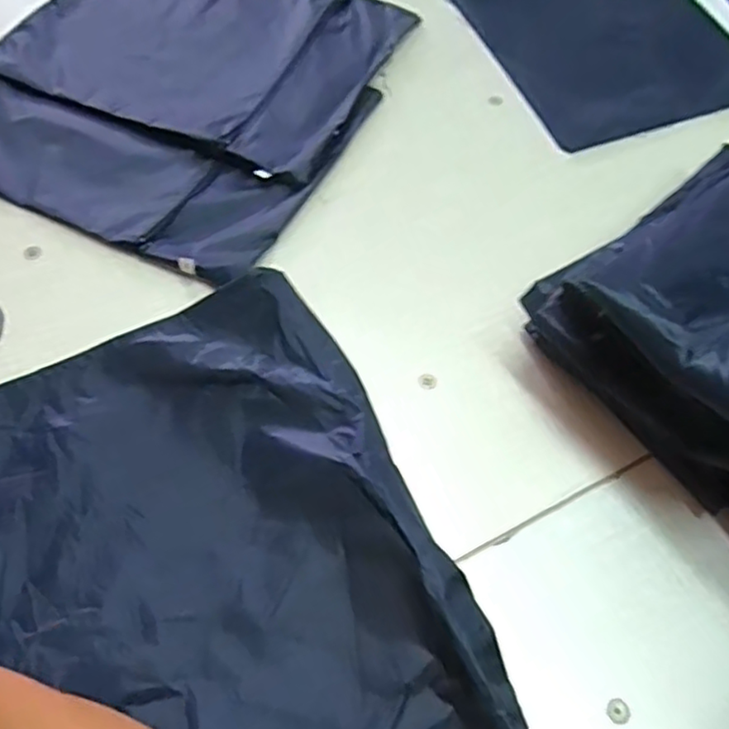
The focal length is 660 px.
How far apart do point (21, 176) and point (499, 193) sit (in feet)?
1.32

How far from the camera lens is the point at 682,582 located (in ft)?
1.39

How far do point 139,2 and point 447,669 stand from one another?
0.68 metres

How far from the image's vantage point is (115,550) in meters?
0.40

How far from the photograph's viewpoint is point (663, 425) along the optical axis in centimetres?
41.6

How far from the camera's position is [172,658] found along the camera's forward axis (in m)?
0.37

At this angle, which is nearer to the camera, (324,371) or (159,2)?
(324,371)

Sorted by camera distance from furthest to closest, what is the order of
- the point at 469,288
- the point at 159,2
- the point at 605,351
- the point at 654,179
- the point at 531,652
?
1. the point at 159,2
2. the point at 654,179
3. the point at 469,288
4. the point at 605,351
5. the point at 531,652

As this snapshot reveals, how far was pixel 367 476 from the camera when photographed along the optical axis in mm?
401

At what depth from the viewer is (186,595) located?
0.39m

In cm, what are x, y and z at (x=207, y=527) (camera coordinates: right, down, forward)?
(-10.0, 10.4, 41.3)

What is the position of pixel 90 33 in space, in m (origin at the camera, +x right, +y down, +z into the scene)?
(-0.266, -0.319, 0.656)

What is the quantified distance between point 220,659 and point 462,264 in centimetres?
34.9

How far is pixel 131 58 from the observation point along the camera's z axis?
0.64 metres

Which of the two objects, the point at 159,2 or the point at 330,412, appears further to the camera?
the point at 159,2

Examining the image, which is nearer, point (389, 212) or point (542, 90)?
point (389, 212)

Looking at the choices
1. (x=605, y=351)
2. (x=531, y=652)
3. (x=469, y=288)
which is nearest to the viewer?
(x=531, y=652)

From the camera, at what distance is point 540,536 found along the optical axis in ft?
1.41

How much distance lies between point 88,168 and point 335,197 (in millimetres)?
212

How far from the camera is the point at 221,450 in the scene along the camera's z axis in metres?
0.44

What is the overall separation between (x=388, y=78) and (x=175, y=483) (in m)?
0.45

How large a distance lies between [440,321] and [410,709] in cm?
27.6

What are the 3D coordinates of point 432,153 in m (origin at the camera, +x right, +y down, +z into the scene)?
(0.061, -0.190, 0.607)
